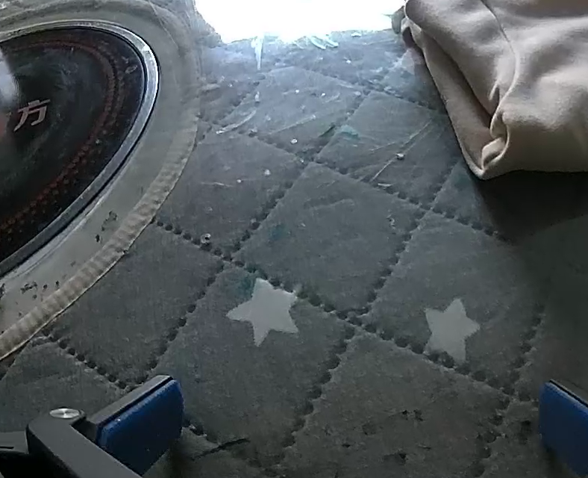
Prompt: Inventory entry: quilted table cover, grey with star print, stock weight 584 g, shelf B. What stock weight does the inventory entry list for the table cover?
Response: The entry lists a stock weight of 584 g.

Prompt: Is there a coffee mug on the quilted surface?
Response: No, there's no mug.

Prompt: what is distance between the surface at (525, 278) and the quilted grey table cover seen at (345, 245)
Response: approximately 6.2 cm

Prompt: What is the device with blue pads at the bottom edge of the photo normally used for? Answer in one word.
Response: Gripping

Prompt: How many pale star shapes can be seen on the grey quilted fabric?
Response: There are two pale stars on the fabric.

